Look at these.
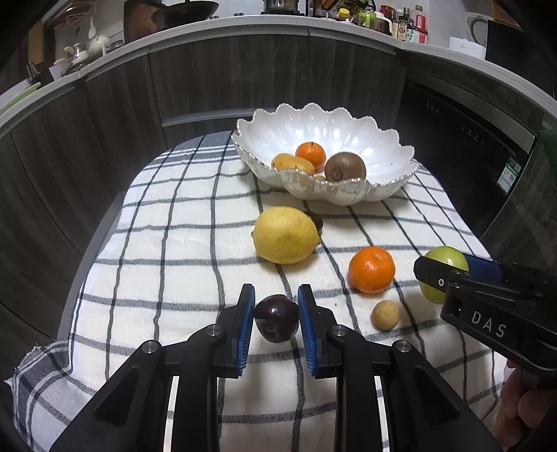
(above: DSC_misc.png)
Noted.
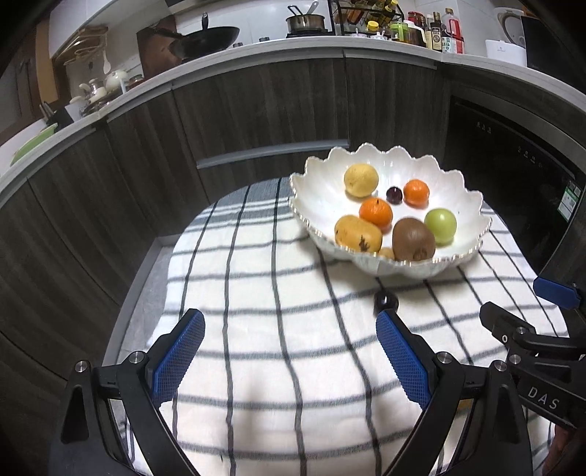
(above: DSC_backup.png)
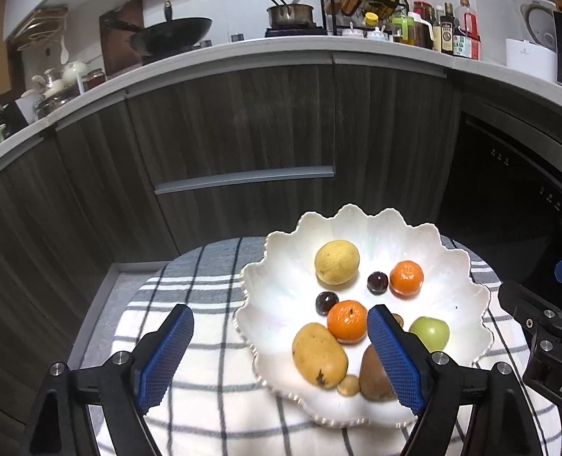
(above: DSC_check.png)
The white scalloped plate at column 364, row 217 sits 345 mm from the camera.
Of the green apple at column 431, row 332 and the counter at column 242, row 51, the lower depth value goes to the green apple.
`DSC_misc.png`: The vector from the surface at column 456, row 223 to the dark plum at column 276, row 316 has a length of 347 mm.
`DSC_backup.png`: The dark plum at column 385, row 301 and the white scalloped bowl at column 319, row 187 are 209 mm apart.
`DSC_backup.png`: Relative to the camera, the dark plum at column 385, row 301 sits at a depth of 208 mm.
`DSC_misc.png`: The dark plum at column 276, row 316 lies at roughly 108 mm from the camera.
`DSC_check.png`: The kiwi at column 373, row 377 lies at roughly 181 mm from the camera.
